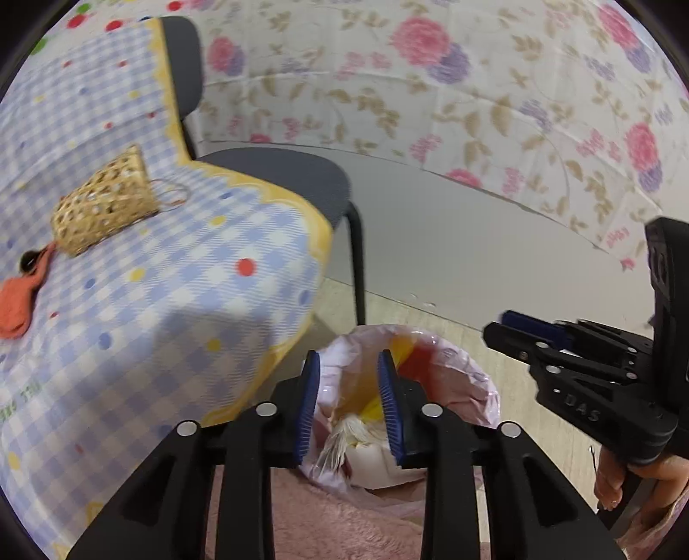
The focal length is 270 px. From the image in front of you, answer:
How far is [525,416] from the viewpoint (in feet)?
1.78

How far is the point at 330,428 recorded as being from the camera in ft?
0.99

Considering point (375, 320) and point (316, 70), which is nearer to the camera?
point (316, 70)

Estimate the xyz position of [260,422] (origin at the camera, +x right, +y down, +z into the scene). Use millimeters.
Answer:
(-25, 38, 68)

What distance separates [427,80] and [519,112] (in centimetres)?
18.1

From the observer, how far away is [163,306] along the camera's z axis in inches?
6.00

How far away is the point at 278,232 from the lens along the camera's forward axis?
0.21 meters

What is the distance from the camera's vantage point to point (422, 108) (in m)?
0.40

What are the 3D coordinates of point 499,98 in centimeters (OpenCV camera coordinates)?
(27.6, -35.2, 32.3)

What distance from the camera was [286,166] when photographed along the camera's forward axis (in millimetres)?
300

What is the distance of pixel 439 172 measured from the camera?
48.0 centimetres

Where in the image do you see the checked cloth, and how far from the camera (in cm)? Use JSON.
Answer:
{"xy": [172, 302], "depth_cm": 15.7}

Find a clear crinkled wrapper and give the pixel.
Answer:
(340, 440)

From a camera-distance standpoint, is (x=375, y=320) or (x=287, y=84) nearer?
(x=287, y=84)

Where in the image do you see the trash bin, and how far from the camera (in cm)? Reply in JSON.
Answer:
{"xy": [482, 384], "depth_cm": 32.4}

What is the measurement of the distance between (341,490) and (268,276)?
9.41 inches

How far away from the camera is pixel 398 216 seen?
23.32 inches

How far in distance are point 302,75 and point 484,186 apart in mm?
455

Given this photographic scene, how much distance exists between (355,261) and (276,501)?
31.1cm

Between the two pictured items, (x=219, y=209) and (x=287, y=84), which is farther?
(x=287, y=84)
